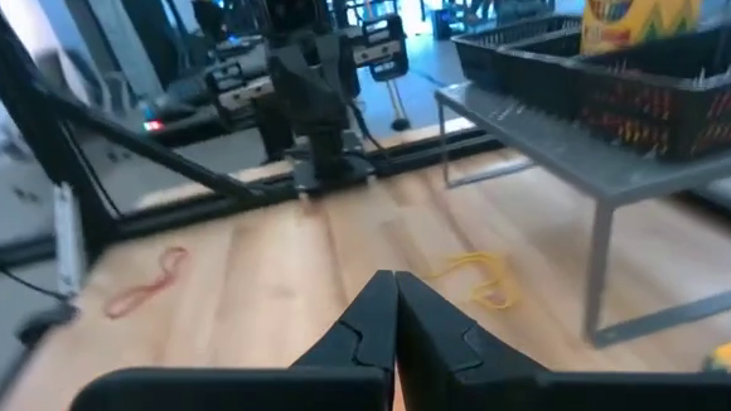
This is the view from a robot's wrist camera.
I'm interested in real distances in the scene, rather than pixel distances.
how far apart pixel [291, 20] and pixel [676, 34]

31.9 cm

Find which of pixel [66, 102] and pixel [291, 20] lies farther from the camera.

pixel [66, 102]

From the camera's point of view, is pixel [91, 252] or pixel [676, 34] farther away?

pixel [91, 252]

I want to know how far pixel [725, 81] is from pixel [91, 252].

71.7 cm

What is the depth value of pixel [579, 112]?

33.0 cm

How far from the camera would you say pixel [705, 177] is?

25.2 cm

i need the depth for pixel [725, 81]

22.3 cm

